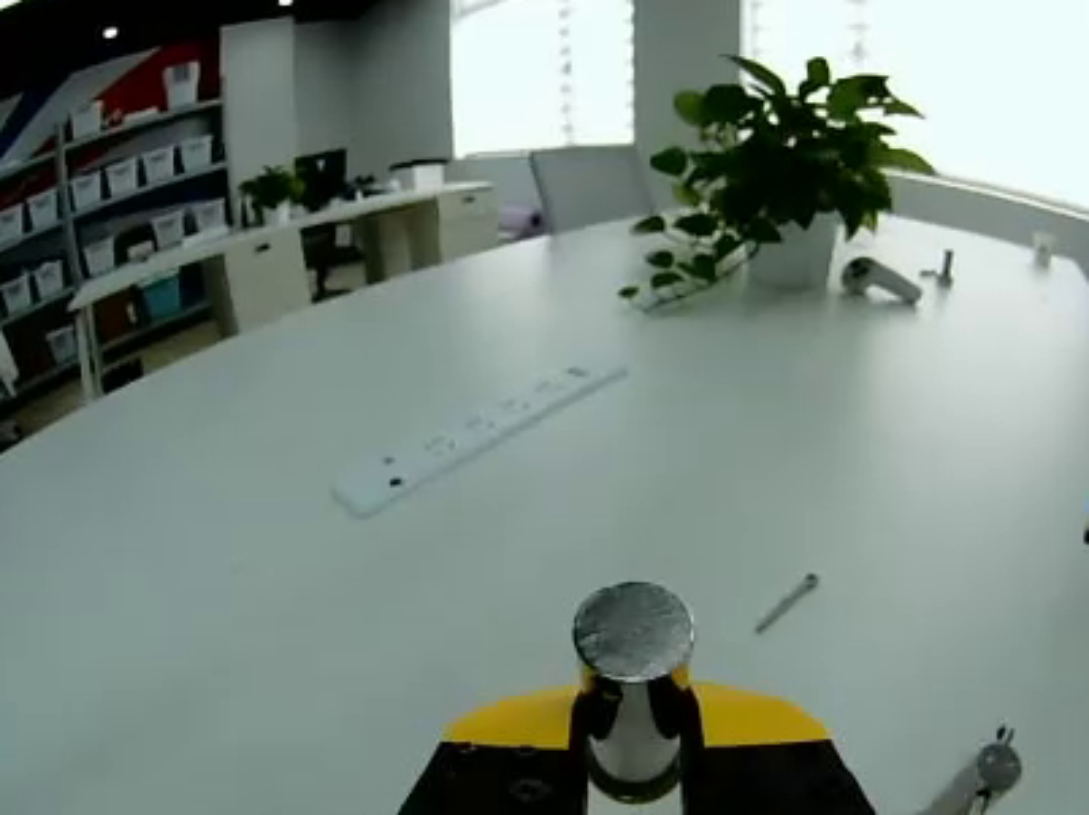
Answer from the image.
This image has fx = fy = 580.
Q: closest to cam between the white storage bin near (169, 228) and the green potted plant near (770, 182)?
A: the green potted plant
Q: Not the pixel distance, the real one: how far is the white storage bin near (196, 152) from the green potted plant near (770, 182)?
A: roughly 455.8 cm
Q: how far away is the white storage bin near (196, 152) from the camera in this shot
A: roughly 307.1 cm
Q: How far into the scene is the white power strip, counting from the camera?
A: roughly 39.4 cm
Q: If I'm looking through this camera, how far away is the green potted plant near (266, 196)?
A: roughly 236.8 cm
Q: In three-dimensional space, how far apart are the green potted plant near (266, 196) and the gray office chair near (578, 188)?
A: roughly 213.3 cm
